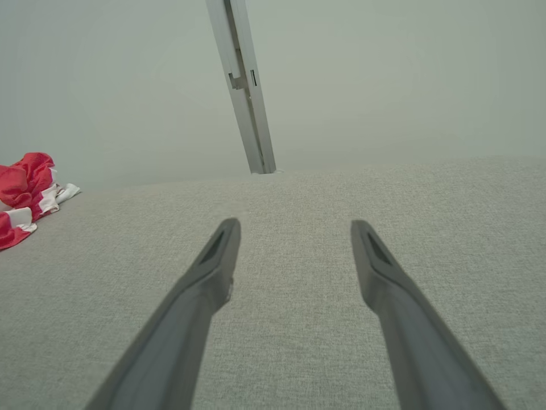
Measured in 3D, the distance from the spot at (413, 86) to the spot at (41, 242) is 0.768 m.
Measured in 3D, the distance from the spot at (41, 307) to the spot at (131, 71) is 0.614 m.
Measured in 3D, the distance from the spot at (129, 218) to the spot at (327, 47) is 0.536 m.
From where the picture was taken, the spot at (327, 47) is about 0.617 m away.
